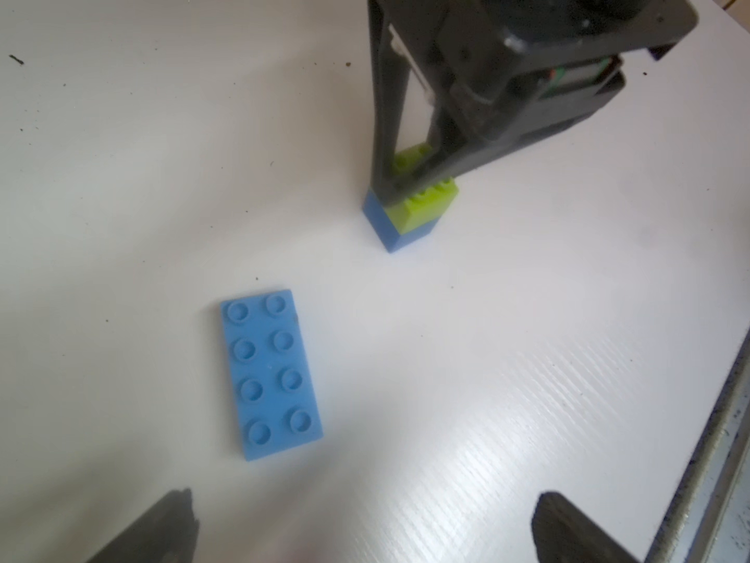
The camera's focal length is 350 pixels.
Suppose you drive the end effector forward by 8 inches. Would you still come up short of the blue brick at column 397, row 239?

No.

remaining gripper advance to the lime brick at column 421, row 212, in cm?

12.0 centimetres.

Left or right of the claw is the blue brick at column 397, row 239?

Right!

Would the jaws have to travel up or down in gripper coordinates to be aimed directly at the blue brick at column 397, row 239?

The gripper should go up.

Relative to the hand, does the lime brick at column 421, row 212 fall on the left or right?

Right, judging by the image.

